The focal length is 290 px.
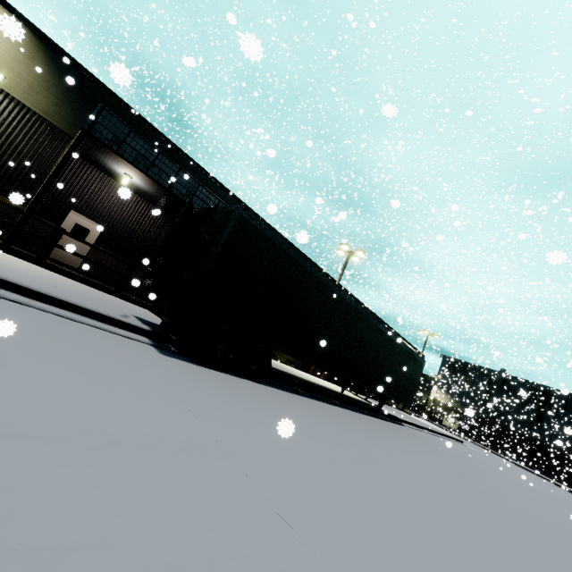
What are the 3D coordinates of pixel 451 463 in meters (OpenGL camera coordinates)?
(5.85, -6.26, -10.09)

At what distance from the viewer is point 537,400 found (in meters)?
57.3

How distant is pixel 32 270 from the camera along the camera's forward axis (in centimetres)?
787

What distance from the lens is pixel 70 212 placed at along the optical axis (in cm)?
1394

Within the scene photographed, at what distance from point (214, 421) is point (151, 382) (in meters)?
1.09

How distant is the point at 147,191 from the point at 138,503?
1504 cm

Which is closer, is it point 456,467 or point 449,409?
point 456,467

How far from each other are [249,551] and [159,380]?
308cm

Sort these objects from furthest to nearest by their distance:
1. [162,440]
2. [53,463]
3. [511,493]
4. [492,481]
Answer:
1. [492,481]
2. [511,493]
3. [162,440]
4. [53,463]

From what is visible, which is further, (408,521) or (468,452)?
(468,452)

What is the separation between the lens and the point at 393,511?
11.2 feet

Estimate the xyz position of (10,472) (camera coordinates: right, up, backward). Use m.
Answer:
(-1.50, -1.01, -1.56)

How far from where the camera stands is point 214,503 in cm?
207

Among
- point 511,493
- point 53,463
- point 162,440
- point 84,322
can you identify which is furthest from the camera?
point 511,493

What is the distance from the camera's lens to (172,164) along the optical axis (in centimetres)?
1487

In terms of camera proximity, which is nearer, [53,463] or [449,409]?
[53,463]

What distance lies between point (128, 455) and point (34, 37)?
1611 cm

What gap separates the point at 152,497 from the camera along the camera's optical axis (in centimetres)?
187

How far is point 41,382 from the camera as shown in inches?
104

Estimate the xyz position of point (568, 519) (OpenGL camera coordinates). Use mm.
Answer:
(9419, -7782, -9523)

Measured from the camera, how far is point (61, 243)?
13.9 metres

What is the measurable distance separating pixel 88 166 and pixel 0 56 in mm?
4491

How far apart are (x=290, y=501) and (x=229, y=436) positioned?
3.66 feet
